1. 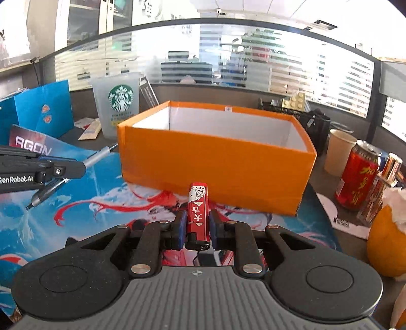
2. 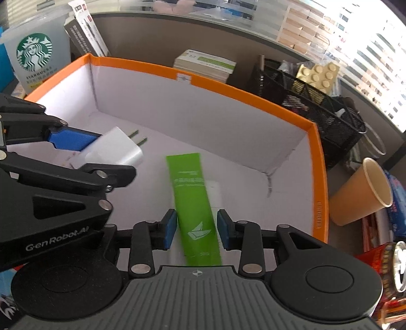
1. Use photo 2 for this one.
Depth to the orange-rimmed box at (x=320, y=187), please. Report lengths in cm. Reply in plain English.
I'd estimate 12 centimeters.
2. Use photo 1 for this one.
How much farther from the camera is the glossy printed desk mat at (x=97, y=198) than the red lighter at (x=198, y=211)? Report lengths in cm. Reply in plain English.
About 13 centimeters.
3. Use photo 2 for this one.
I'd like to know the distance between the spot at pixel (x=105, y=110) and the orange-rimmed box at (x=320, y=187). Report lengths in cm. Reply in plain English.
It comes to 29 centimeters.
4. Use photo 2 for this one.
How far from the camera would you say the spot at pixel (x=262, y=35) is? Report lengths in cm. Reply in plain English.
I'd estimate 24 centimeters.
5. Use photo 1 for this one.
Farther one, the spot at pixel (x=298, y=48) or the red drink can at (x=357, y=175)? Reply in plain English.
My answer is the spot at pixel (x=298, y=48).
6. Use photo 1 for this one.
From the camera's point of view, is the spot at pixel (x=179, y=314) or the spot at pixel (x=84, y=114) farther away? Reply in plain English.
The spot at pixel (x=84, y=114), by depth.
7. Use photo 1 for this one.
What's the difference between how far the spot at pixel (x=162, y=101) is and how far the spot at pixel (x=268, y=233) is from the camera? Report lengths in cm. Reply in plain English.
The spot at pixel (x=162, y=101) is 51 centimeters farther back.
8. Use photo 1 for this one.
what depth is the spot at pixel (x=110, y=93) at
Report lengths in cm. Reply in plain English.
It's roughly 42 centimeters from the lens.
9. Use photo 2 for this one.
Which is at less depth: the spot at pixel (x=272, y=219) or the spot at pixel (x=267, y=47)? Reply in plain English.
The spot at pixel (x=272, y=219) is closest.
